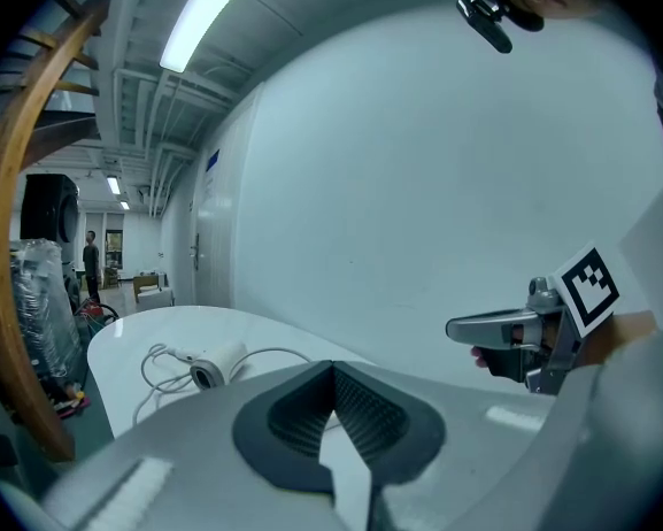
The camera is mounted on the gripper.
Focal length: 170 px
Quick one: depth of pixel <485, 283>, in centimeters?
28.3 cm, roughly.
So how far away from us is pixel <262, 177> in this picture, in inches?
27.5 in from the camera.
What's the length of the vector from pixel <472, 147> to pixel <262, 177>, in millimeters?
About 752 mm.
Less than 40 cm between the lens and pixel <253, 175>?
No.
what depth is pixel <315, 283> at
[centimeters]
53.2 cm or so.
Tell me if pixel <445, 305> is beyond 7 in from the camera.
Yes.
